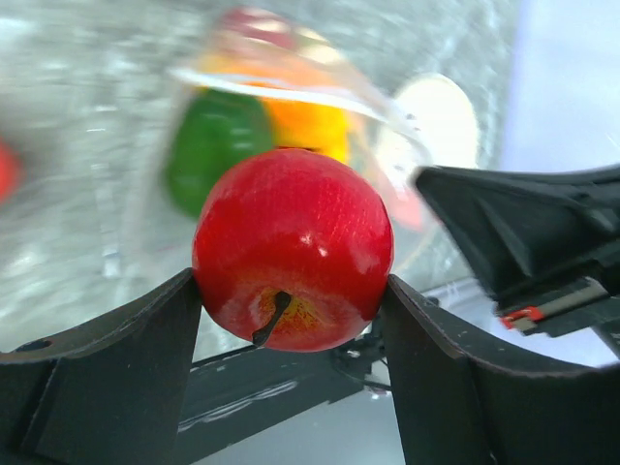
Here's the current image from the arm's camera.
**Which one is deeper in the image, the spot at pixel (30, 309) or the spot at pixel (319, 397)?**
spot at pixel (319, 397)

**Is it more than 10 centimeters from the camera to the spot at pixel (110, 14)? Yes or no?**
yes

**Report the point-to-point distance between the spot at pixel (49, 70) and the spot at pixel (319, 397). Report lengths in centimetres. Number only.**
46.5

**What depth does the camera see the spot at pixel (432, 445) at, in centimetres? Number only.**
8.7

